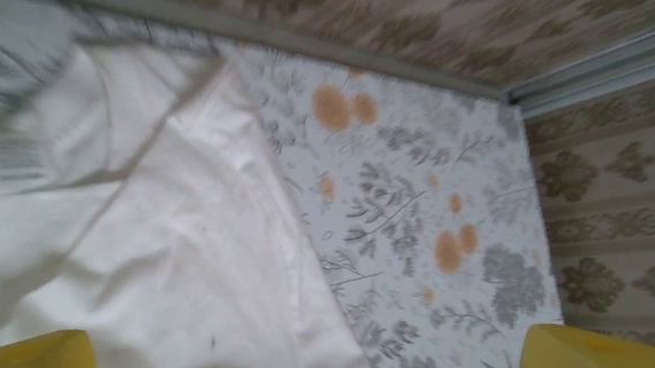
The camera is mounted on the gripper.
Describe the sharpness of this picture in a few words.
Soft and slightly blurry
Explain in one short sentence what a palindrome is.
A palindrome is a word or phrase that reads the same forwards and backwards.
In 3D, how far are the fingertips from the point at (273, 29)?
Around 0.308 m to the point at (273, 29).
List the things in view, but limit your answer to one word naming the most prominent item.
Garment
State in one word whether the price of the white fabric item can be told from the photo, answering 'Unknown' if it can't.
Unknown
